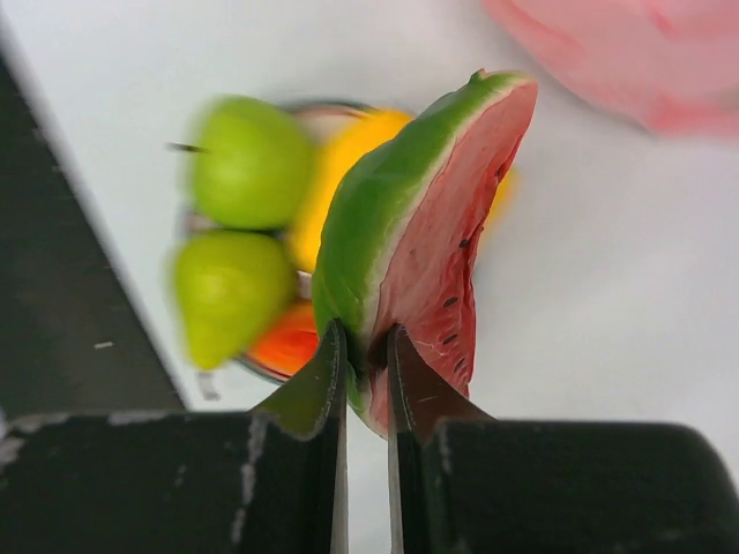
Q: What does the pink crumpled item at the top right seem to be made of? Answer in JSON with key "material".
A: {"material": "thin plastic or fabric"}
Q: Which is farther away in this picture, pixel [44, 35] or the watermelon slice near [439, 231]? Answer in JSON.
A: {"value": "pixel [44, 35]"}
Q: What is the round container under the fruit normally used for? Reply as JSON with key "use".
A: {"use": "holding food"}
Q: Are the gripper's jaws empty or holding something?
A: holding something
